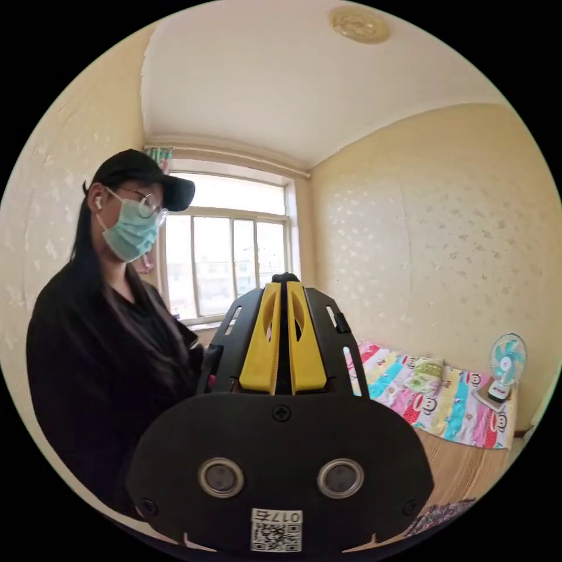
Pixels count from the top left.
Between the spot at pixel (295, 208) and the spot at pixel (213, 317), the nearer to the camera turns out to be the spot at pixel (213, 317).
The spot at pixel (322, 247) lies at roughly 2.03 m from the camera.
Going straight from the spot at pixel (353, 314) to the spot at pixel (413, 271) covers 0.79 m.
